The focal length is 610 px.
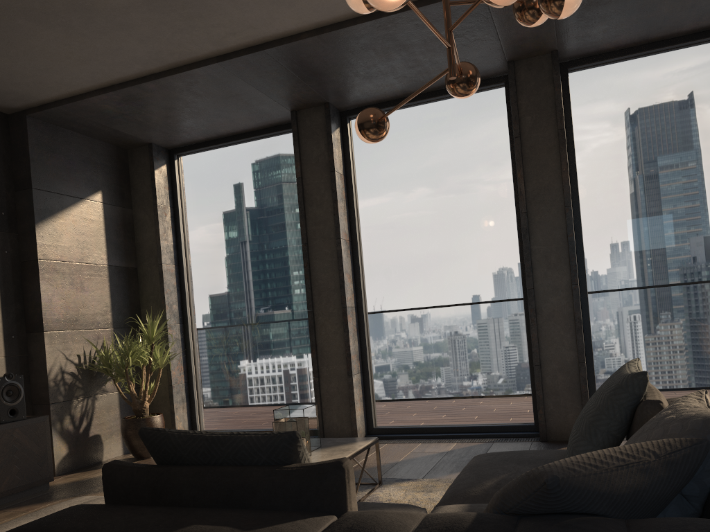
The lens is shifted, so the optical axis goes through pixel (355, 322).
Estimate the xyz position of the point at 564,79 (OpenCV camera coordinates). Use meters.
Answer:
(1.68, -1.95, 4.92)

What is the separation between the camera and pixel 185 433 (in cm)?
174

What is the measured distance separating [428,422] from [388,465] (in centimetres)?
106

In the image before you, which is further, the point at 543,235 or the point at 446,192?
the point at 446,192

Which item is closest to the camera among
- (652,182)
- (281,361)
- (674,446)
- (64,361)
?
(674,446)

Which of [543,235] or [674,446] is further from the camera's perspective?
[543,235]

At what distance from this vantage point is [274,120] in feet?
18.7

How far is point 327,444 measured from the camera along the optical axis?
3.75 metres

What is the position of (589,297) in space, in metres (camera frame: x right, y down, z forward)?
(1.88, -0.20, 4.93)

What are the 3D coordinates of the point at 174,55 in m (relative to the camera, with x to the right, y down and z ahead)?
(-1.28, -1.90, 4.34)

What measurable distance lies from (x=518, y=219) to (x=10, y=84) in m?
4.07

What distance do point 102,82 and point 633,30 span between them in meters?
3.98

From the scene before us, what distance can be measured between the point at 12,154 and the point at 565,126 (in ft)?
15.0

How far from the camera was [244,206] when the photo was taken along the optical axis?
6036 mm

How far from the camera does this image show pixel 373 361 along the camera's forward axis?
5595 mm

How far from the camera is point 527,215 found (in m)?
4.82

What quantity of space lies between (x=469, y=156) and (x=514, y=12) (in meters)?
2.30

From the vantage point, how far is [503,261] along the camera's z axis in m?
5.16

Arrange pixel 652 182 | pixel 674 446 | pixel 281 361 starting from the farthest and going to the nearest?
pixel 281 361
pixel 652 182
pixel 674 446

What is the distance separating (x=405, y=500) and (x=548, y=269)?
2293 mm

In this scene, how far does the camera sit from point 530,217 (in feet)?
15.8

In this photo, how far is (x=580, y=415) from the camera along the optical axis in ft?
8.10

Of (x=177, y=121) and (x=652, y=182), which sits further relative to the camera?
(x=177, y=121)
